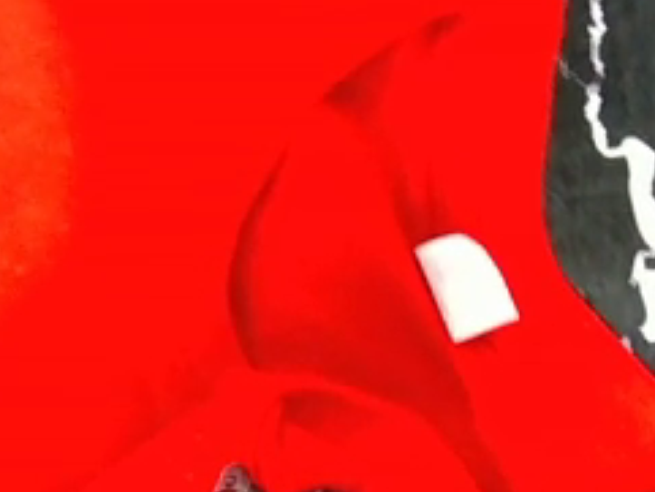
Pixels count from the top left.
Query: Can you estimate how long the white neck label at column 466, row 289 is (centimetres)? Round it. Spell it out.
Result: three centimetres
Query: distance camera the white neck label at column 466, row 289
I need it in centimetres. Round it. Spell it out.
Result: twenty-six centimetres
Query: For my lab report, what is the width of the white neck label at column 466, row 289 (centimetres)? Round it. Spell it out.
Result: two centimetres
